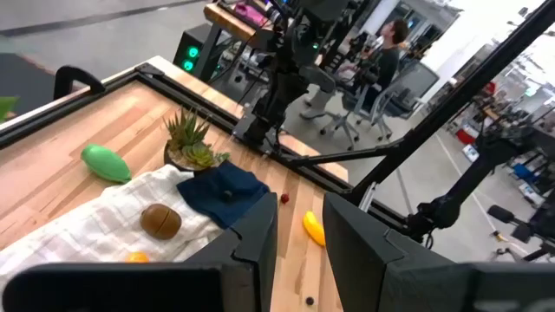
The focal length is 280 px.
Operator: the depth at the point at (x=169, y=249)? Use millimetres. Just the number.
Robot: 470
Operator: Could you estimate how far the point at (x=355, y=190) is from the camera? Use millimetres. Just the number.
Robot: 865
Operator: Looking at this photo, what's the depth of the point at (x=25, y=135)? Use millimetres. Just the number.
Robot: 495
